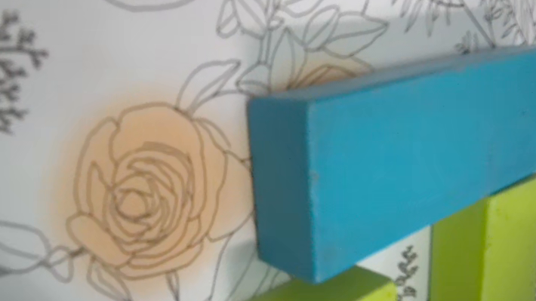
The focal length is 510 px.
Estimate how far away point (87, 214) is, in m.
0.07
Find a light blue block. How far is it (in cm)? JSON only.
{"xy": [381, 152], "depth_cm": 8.9}
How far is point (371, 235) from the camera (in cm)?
9.1
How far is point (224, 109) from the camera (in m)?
0.09
